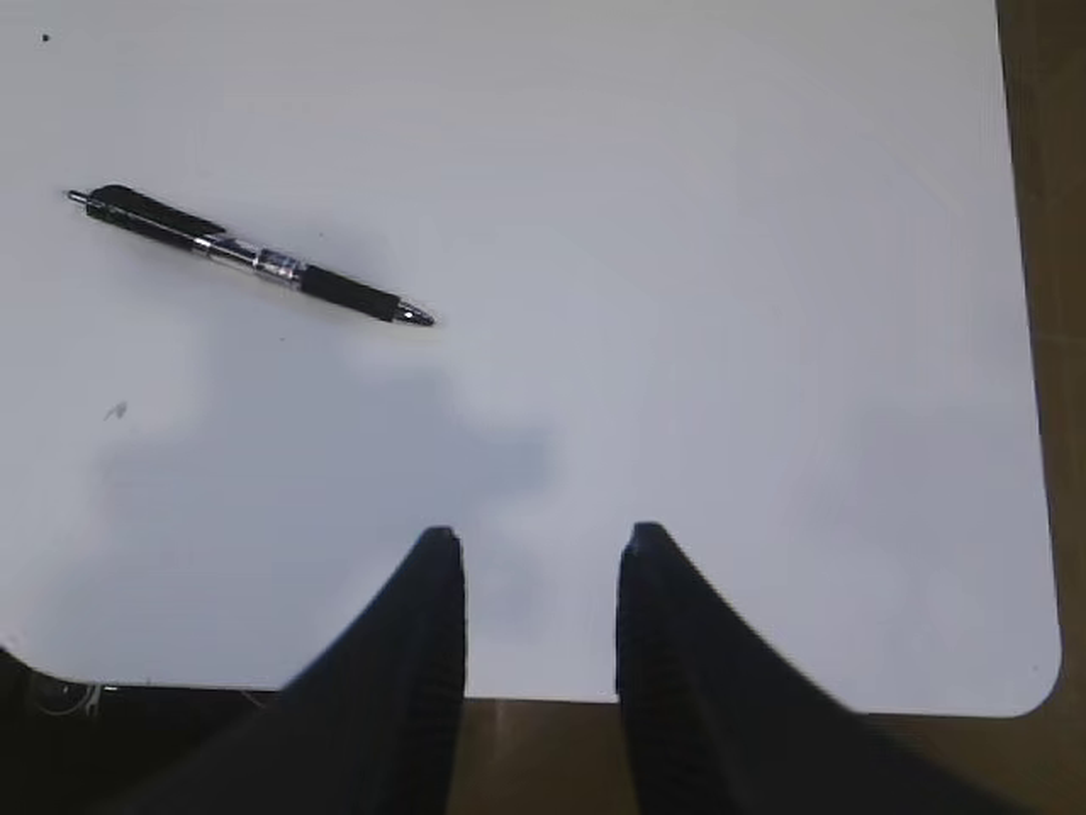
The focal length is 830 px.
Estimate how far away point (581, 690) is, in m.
0.321
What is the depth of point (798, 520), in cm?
35.2
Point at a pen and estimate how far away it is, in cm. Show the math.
Location: (114, 204)
Opposite edges: (86, 194), (433, 321)
Size in the image = √((433 − 86)² + (321 − 194)²) = 370 px
Physical size ≈ 14.0 cm
Distance = focal length × physical size ÷ size in the image = 830 × 14.0 ÷ 370 = 31.4 cm
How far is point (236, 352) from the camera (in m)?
0.327
